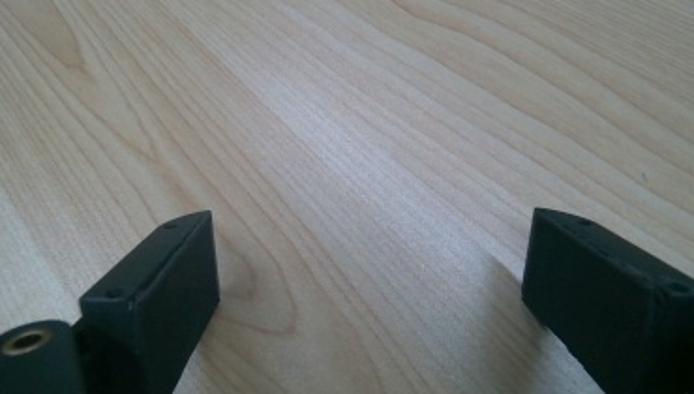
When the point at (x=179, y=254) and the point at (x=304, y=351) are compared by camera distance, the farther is the point at (x=304, y=351).
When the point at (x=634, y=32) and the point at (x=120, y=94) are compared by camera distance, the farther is the point at (x=634, y=32).
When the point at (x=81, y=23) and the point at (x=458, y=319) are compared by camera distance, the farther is the point at (x=81, y=23).
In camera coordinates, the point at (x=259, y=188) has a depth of 116 mm.
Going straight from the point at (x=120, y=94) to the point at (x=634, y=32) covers 184 mm.
